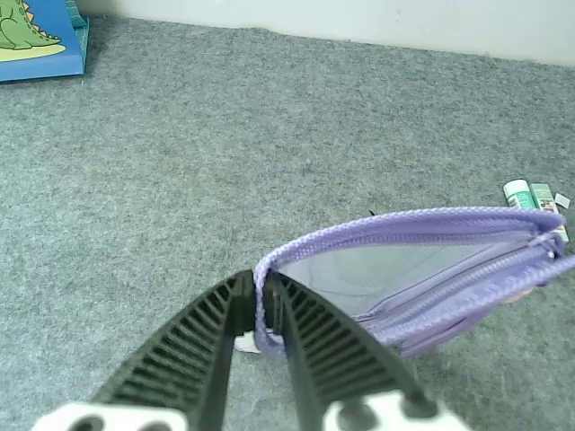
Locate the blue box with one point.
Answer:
[36, 37]

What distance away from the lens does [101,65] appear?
44.7 centimetres

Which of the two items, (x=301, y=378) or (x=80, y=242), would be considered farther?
(x=80, y=242)

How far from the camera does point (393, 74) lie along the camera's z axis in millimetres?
466

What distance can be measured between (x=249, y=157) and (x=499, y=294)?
0.29 metres

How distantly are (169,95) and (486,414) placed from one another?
15.99 inches

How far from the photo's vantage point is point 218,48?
47.2 centimetres

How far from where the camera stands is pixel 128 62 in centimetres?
45.4

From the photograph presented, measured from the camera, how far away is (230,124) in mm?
423

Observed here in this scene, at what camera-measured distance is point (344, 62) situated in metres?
0.47

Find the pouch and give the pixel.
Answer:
(413, 270)

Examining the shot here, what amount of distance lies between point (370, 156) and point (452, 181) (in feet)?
0.27

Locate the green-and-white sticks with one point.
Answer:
(530,190)

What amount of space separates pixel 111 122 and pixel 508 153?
40.3cm

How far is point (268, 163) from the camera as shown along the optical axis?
0.40m

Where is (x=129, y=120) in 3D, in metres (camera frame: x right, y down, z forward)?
(-0.153, -0.093, 0.416)

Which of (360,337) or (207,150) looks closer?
(360,337)

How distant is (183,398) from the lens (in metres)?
0.08

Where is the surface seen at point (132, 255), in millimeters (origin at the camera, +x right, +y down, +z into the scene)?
(-125, 37, 346)

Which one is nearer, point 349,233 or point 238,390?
point 349,233
